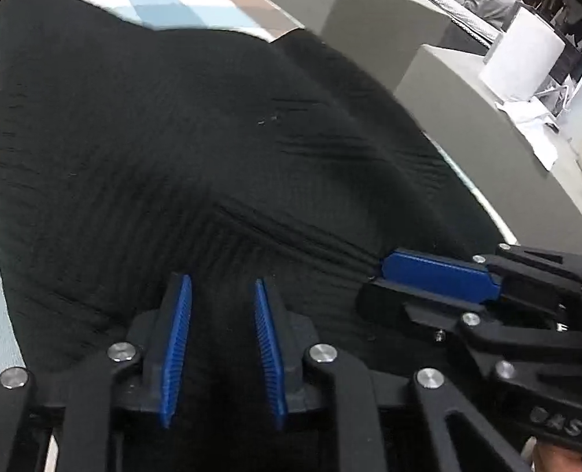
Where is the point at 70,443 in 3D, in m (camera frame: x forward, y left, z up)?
(0.047, 0.036, -0.039)

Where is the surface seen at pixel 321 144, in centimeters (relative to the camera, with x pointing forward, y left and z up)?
(21.7, -2.0, 5.6)

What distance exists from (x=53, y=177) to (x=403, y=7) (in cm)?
90.9

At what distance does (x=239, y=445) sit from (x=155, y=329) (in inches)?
2.71

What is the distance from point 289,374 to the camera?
0.259 feet

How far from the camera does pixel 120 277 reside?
0.405 feet

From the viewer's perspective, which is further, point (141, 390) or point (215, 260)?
point (215, 260)

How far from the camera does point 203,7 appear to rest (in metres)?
0.356

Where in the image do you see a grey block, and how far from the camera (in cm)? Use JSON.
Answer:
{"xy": [490, 154], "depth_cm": 37.5}

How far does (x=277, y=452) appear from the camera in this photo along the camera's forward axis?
125mm

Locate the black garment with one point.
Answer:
(172, 154)

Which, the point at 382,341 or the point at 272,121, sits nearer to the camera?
the point at 382,341

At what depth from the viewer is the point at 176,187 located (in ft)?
0.501

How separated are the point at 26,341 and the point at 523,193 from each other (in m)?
0.457

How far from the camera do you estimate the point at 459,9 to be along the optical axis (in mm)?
1283

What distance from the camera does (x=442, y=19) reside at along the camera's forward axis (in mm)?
830

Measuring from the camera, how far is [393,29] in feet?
2.545

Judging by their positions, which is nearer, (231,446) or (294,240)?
(231,446)

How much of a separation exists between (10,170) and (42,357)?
77 mm
